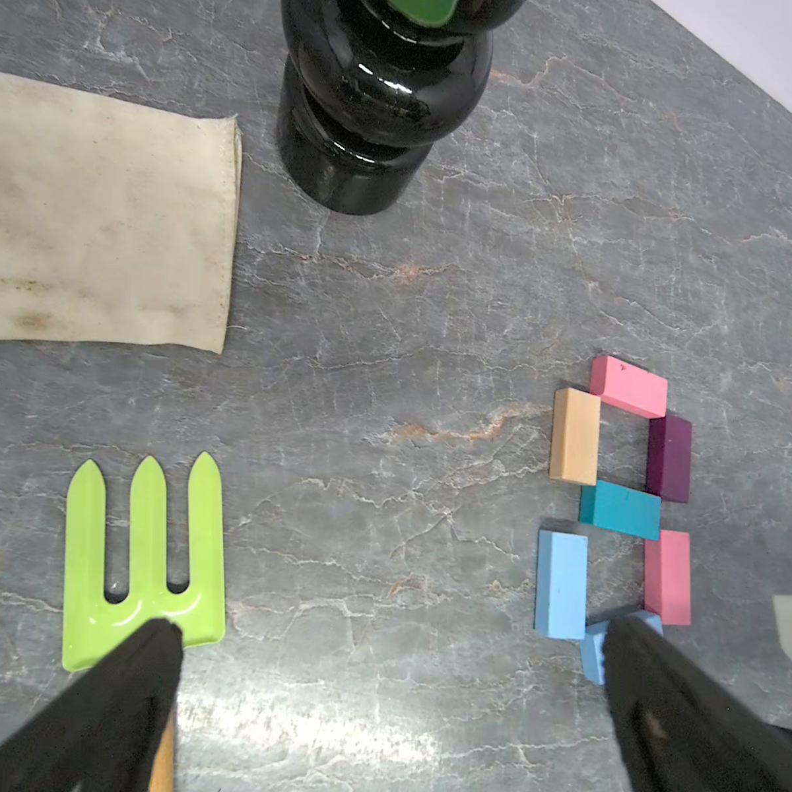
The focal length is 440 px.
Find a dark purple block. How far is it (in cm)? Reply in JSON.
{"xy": [670, 430], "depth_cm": 33.8}
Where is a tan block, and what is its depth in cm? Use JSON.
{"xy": [577, 408], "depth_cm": 31.0}
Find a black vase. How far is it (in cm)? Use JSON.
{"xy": [384, 84], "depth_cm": 19.7}
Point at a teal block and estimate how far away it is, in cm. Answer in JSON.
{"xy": [622, 509], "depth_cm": 31.2}
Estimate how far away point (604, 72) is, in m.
0.39
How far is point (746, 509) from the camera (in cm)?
37.5
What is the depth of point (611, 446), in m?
0.33
